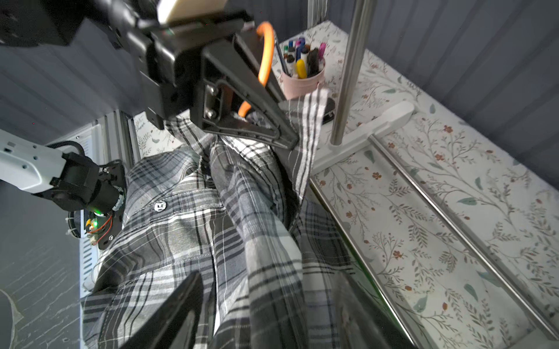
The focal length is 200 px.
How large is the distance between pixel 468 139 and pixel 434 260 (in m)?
0.256

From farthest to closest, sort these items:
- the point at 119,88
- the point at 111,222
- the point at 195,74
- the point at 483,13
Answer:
1. the point at 119,88
2. the point at 111,222
3. the point at 483,13
4. the point at 195,74

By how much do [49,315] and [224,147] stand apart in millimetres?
529

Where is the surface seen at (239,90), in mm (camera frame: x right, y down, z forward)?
(-20, -50, 129)

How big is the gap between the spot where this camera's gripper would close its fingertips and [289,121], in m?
0.093

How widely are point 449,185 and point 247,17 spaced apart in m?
0.442

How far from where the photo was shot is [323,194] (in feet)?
1.198

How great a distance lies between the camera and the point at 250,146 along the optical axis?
6.19 inches

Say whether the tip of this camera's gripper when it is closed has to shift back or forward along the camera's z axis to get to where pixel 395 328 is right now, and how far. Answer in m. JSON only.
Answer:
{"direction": "back", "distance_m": 0.031}

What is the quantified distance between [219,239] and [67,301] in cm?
42.9

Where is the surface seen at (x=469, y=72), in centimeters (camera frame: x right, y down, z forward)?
(39.3, -18.3, 38.6)

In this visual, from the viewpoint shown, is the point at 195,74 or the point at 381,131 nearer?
the point at 195,74

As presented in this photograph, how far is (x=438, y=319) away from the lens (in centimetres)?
29.3

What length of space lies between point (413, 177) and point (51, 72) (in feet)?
2.860

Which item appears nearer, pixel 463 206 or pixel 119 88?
pixel 463 206

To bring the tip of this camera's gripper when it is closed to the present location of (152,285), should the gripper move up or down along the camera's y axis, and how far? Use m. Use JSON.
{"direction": "down", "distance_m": 0.058}

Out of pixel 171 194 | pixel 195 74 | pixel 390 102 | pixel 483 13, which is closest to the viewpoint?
pixel 195 74

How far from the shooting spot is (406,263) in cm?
32.9

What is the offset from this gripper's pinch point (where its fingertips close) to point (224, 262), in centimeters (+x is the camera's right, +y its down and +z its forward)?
(-4.5, 3.1, 9.3)

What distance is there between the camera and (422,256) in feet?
1.083

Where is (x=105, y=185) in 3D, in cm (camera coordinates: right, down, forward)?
(-35.9, 2.8, 42.6)

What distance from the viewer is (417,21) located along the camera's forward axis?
16.87 inches

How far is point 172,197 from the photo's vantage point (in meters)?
0.239

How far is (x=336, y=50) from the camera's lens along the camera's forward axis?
23.23 inches

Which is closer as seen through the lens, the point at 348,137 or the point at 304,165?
the point at 304,165

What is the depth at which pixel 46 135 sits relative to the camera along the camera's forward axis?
58.6 cm

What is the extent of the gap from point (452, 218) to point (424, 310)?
15.1 cm
